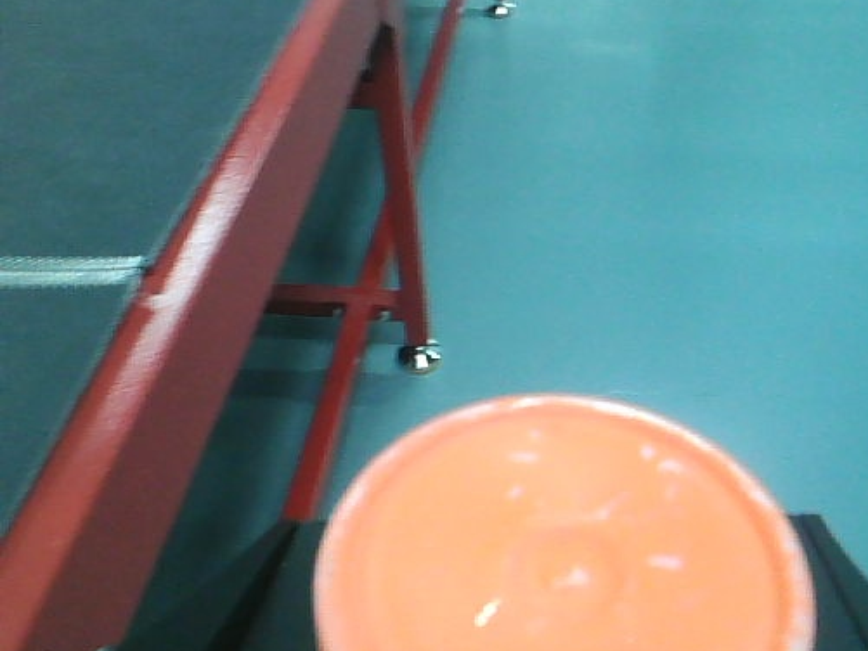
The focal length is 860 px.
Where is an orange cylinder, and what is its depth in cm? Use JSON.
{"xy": [562, 575], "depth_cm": 9.5}
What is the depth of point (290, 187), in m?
0.774
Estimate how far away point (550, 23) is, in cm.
238.5
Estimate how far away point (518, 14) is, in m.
2.425
